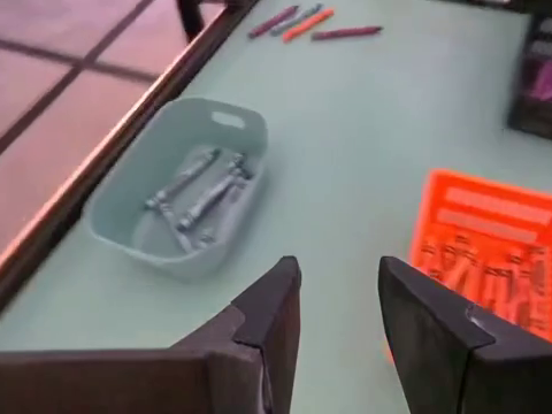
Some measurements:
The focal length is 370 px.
> Are my fingertips within 13cm of the teal tray at column 192, row 189?
No
> In which direction and by how much should the end effector translate sideways to align with the orange tray at column 504, row 259? Reply in plain English.
The arm's lateral step to align the jaws with the orange tray at column 504, row 259 is 15.9cm right.
> Looking at this photo, what's the depth of the orange tray at column 504, row 259? Reply in plain English.
Along the camera's viewing axis, the orange tray at column 504, row 259 is 31.5cm out.
